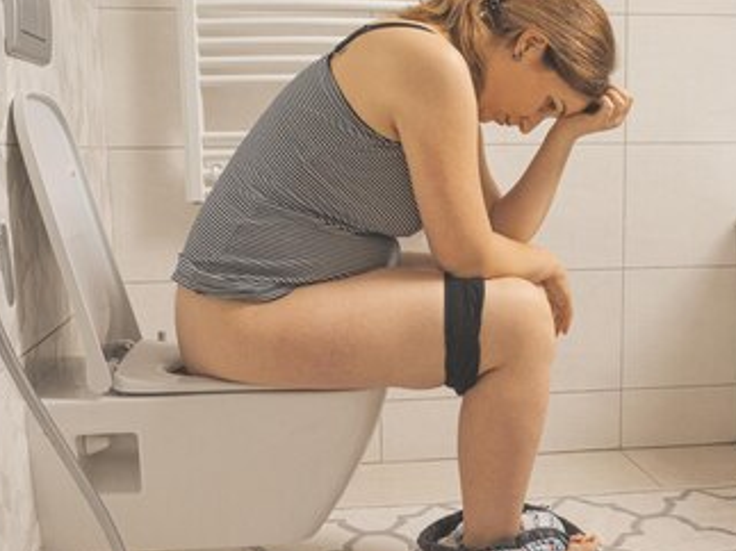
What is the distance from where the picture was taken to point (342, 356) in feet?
4.46

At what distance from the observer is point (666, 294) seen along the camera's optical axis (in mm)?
2209

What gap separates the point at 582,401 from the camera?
2222mm

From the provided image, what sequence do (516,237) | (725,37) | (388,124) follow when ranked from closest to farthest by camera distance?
(388,124) < (516,237) < (725,37)

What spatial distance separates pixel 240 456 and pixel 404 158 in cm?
46

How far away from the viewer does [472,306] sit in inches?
53.9

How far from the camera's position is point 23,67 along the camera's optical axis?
147 cm

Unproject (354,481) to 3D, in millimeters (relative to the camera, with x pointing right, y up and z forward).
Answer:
(-27, -426, 2096)

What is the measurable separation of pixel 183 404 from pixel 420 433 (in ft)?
2.98

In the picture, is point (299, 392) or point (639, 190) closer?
point (299, 392)

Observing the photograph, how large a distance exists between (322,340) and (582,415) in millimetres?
1048

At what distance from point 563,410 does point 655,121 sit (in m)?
0.66

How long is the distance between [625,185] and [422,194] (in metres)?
0.95

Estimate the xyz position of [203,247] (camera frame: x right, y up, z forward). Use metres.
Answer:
(-0.22, 0.04, 1.42)

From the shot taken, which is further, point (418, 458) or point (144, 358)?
point (418, 458)

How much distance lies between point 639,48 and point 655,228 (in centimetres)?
38

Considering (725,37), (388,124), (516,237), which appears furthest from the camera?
(725,37)

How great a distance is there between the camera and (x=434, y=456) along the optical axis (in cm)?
220

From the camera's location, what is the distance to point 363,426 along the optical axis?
1.40 meters

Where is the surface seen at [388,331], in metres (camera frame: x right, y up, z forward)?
(0.03, -0.07, 1.36)

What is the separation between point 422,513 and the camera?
189 cm

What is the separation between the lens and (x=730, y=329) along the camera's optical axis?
223 centimetres

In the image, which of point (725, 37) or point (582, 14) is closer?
point (582, 14)
